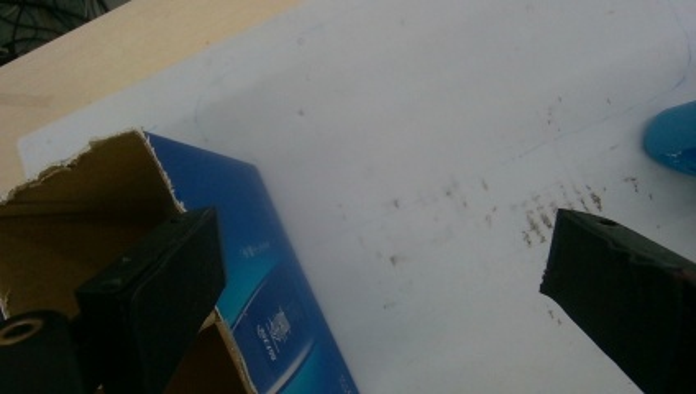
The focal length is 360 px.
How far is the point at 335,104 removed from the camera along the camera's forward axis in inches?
12.50

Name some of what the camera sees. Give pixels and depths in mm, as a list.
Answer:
- open carton [271,312]: 216 mm

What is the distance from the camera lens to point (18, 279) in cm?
18.1

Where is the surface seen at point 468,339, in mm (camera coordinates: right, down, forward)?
(107, 125, 311)

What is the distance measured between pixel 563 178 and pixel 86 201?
0.358 metres

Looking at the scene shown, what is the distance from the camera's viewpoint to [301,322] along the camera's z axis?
256 mm

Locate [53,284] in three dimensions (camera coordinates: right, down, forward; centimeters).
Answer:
(-16.4, 4.9, 19.7)

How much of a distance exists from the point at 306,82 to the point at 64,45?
25.2cm

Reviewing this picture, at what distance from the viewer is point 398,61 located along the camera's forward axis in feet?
1.027

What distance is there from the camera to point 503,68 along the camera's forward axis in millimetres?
306

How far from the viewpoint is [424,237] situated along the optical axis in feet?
1.026

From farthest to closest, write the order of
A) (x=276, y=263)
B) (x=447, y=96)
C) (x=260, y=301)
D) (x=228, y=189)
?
(x=447, y=96) → (x=276, y=263) → (x=228, y=189) → (x=260, y=301)

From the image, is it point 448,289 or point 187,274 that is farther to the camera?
point 448,289

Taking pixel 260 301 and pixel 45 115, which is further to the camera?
pixel 45 115

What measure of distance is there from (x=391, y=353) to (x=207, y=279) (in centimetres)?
27.0

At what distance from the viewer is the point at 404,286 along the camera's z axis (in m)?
0.314

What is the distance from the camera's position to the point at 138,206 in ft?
0.893

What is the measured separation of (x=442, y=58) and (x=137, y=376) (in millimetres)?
316
